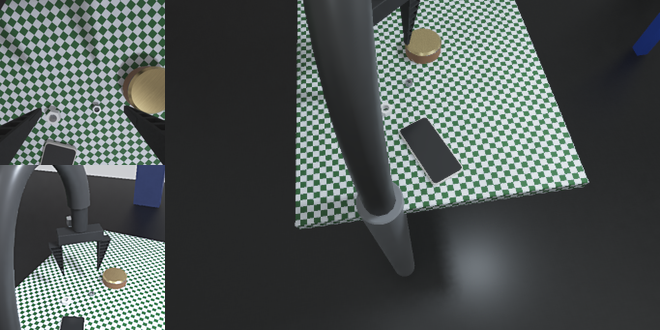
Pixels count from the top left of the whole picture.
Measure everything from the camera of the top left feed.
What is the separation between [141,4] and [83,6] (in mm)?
105

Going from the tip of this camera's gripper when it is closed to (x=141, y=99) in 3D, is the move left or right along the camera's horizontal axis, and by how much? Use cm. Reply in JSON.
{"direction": "right", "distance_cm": 10.1}

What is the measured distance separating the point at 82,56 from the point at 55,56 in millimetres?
53

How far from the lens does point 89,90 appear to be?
0.736ft

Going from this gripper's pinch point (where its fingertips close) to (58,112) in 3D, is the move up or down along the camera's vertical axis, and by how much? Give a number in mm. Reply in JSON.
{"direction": "down", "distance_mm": 24}

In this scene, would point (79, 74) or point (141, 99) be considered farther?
point (79, 74)

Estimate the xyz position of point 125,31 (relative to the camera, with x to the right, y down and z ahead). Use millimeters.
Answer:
(80, -95, 207)

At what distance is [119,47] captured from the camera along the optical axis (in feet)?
0.693

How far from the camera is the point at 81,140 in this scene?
0.792 feet

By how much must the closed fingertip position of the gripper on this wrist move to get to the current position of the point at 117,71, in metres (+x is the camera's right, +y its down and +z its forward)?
(0.070, -0.058, 0.072)

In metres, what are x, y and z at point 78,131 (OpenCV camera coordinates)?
(-0.009, 0.106, 0.239)

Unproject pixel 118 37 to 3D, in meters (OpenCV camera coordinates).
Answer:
(0.067, -0.086, 0.208)

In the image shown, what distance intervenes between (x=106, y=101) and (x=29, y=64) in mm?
171

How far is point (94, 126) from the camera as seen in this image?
0.776 feet

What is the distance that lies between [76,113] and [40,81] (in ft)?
0.330

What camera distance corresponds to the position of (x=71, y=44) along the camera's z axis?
0.692ft

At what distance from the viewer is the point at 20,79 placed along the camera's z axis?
222 millimetres

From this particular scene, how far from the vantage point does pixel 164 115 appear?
0.762ft

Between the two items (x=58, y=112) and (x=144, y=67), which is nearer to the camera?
(x=144, y=67)

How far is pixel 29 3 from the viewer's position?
0.200m

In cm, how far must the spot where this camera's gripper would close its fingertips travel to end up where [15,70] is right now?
16.3

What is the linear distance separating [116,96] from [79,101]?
0.077 m

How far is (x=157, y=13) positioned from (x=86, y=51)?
14.5 cm

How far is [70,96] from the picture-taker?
0.743 ft
